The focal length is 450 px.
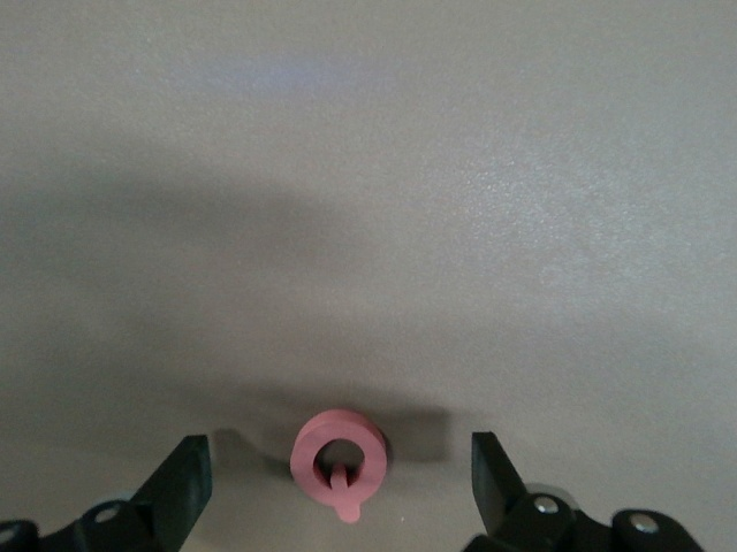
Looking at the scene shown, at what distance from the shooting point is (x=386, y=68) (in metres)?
0.141

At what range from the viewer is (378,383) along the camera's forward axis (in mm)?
155

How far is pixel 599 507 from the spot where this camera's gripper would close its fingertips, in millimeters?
100

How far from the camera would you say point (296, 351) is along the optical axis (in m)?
0.152

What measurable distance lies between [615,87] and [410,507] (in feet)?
0.530

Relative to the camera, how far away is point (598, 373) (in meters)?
0.158

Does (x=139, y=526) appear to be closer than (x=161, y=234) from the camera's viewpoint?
Yes

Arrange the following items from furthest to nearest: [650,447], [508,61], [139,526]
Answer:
[650,447] > [508,61] > [139,526]

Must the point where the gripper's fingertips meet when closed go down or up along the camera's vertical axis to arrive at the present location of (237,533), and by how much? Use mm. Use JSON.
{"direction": "down", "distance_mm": 33}

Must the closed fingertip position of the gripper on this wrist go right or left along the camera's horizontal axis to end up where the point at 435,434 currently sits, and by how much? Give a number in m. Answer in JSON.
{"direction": "right", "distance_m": 0.034}

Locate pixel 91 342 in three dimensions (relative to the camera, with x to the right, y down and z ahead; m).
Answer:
(-0.094, 0.022, 0.148)

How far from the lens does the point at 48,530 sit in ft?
0.514

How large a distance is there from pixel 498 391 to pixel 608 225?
69mm

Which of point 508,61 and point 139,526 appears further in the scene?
point 508,61

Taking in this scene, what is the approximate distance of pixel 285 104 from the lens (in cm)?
14.1

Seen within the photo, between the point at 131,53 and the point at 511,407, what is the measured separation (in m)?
0.171

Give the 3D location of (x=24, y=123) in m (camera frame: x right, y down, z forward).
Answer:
(-0.108, -0.048, 0.138)

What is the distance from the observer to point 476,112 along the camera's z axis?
144mm

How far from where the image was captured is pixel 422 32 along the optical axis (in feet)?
0.459

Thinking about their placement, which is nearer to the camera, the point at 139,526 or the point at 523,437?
the point at 139,526

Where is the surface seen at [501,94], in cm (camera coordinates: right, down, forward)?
(4.2, -5.9, 14.3)

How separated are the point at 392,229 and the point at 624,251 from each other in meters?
0.081

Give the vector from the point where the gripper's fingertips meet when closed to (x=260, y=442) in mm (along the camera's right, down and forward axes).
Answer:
(-28, -2, -9)

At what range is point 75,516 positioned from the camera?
0.156 m

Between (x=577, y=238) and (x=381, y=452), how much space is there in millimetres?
99

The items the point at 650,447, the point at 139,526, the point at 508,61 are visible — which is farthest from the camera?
the point at 650,447
